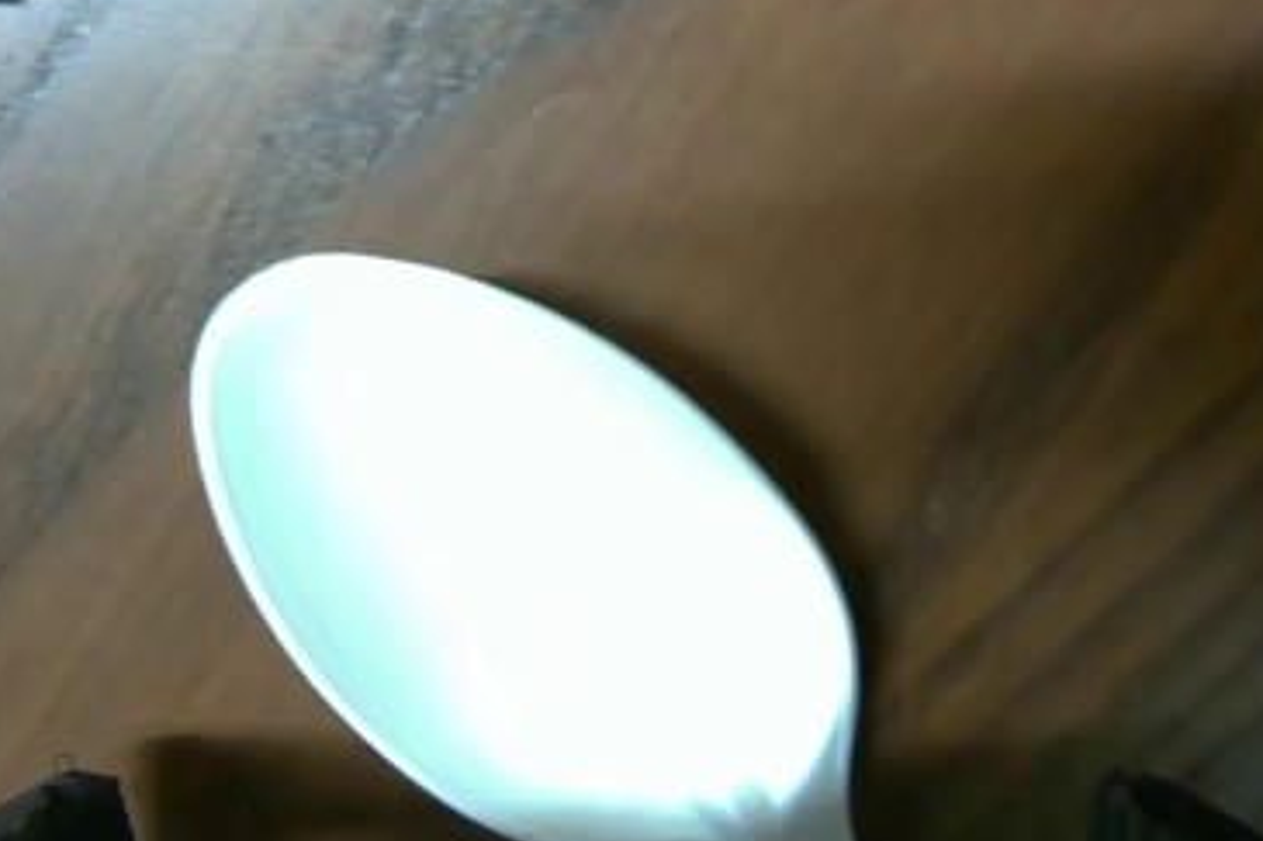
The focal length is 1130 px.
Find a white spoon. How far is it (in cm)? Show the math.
Position in the image: (538, 576)
Opposite edges: (519, 838), (770, 486)
Size in pixels = √((770 − 519)² + (838 − 486)²) = 432 px
True size ≈ 3.9 cm
Distance from the camera = focal length × true size / size in pixels = 1130 × 3.9 / 432 = 10.2 cm
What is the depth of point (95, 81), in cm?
8.4
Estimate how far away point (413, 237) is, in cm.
8.9
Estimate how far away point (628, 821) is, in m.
0.101
